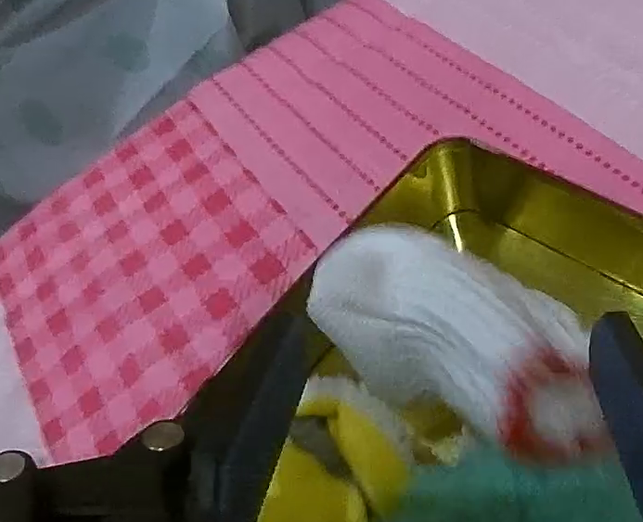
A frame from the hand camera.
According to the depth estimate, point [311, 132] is 285 mm from the camera.
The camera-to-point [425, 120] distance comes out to 268 mm.
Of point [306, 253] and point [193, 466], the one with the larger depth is point [306, 253].
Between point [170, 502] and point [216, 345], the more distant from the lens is point [216, 345].
